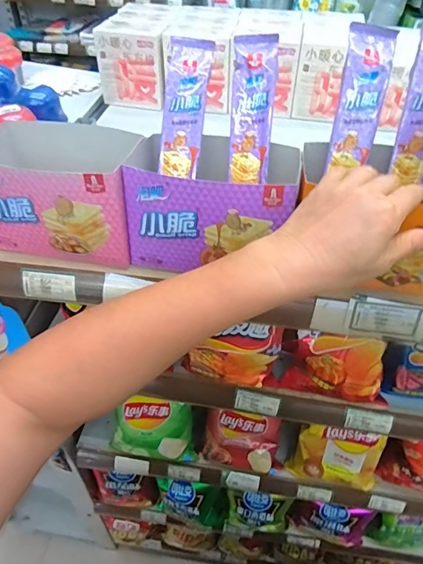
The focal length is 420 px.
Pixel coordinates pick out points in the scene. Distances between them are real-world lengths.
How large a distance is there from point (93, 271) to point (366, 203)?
283 mm

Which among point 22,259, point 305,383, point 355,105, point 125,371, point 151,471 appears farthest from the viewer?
point 151,471

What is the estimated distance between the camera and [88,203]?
0.40 metres

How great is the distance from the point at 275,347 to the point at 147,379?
0.715 feet

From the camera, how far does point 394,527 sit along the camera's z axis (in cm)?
87.2

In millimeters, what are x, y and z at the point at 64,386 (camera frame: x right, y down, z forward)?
(-97, 69, 278)

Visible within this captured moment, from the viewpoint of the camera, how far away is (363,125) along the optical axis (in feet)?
1.31

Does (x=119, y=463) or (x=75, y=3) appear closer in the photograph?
(x=119, y=463)

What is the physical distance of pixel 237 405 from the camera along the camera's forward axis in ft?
1.91

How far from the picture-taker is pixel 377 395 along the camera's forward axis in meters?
0.57

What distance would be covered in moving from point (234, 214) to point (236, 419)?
1.433 ft

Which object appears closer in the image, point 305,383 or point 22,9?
point 305,383

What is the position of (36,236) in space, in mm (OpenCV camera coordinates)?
(-183, -47, 442)

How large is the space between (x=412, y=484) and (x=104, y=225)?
65.4cm

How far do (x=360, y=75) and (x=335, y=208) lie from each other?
0.564 feet

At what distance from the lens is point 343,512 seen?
834 millimetres

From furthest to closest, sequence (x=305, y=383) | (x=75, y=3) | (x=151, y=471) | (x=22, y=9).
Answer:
(x=22, y=9) > (x=75, y=3) > (x=151, y=471) > (x=305, y=383)

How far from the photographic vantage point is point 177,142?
1.410ft

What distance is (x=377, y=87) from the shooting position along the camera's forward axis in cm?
38.8

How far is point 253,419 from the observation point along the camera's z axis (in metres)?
0.70

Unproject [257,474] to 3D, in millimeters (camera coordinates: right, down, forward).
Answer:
(83, 342, 751)

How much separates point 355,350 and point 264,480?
38.3 cm

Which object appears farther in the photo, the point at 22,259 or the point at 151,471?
the point at 151,471
